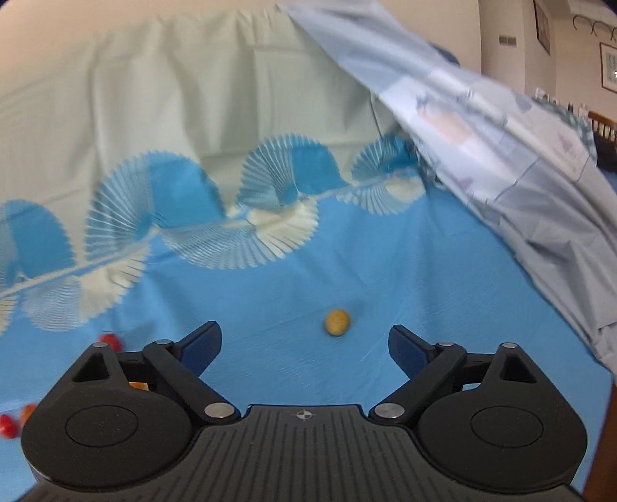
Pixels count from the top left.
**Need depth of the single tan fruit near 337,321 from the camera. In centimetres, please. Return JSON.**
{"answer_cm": 28.2}

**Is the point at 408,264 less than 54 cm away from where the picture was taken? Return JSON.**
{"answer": true}

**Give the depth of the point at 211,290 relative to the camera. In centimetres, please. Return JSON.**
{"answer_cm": 34.2}

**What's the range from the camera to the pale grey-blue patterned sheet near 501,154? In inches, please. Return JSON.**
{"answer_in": 17.0}

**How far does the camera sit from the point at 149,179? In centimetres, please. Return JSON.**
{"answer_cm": 41.4}

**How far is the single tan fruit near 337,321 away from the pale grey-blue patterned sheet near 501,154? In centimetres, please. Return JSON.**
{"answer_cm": 45.7}

